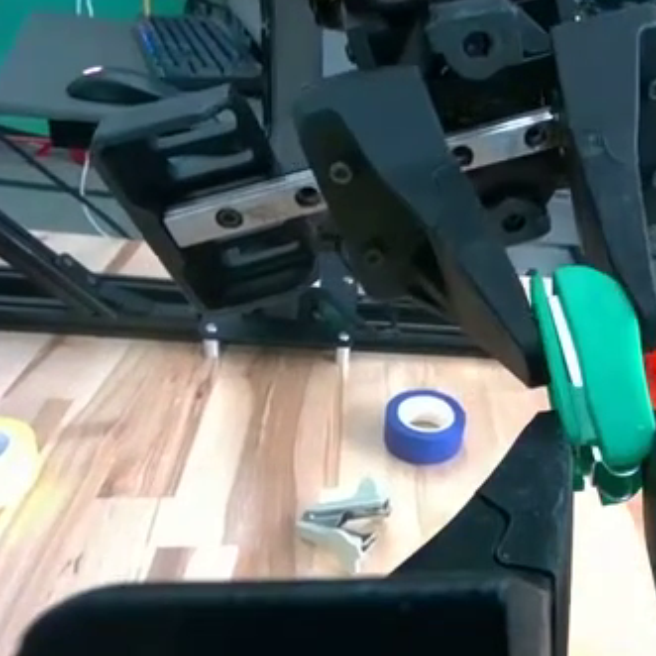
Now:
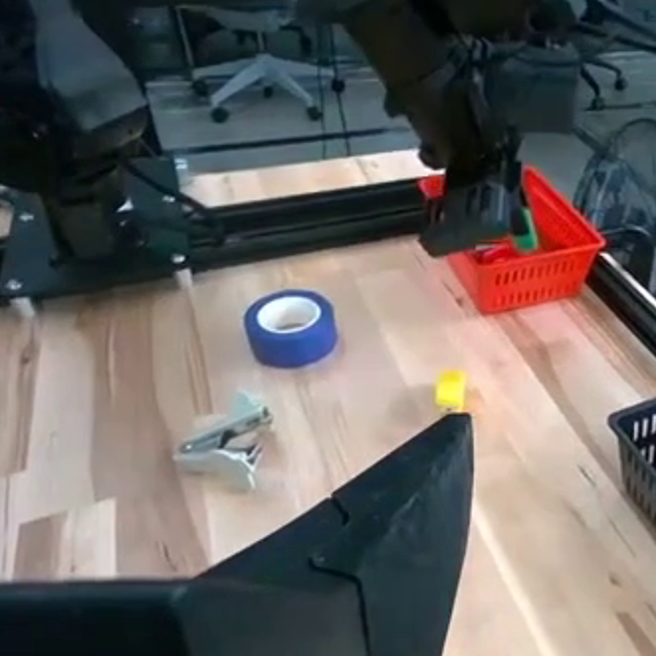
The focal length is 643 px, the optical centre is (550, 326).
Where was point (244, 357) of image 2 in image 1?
[376, 443]
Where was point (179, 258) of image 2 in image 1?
[345, 337]
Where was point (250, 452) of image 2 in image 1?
[365, 540]
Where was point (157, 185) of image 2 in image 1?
[349, 267]
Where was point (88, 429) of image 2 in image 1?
[232, 473]
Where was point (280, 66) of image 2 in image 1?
hidden
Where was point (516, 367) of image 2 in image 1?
[621, 521]
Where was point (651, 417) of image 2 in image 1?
out of view
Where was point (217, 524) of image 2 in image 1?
hidden
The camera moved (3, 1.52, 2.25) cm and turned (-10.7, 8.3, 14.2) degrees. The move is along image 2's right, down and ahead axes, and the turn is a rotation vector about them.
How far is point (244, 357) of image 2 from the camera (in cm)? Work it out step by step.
Same point in image 1: (376, 443)
Lens distortion: small
Without the rotation = (376, 443) rotated by (10.7, -8.3, -14.2) degrees = (298, 377)
Parallax in x = 298 - 244 = 54 px
Pixels from centre = 298 - 550 = -252 px
Depth = (focal length * move right - pixels from centre * move ahead) / parallax = (643 * 3 - (-252) * 2.25) / 54 = (1929 - (-567)) / 54 = 2496 / 54 = 46.2 cm
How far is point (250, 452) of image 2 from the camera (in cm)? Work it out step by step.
Same point in image 1: (365, 540)
Lens distortion: small
Without the rotation = (365, 540) rotated by (10.7, -8.3, -14.2) degrees = (317, 470)
Parallax in x = 317 - 250 = 67 px
Pixels from centre = 317 - 550 = -233 px
Depth = (focal length * move right - pixels from centre * move ahead) / parallax = (643 * 3 - (-233) * 2.25) / 67 = (1929 - (-524.25)) / 67 = 2453.25 / 67 = 36.6 cm
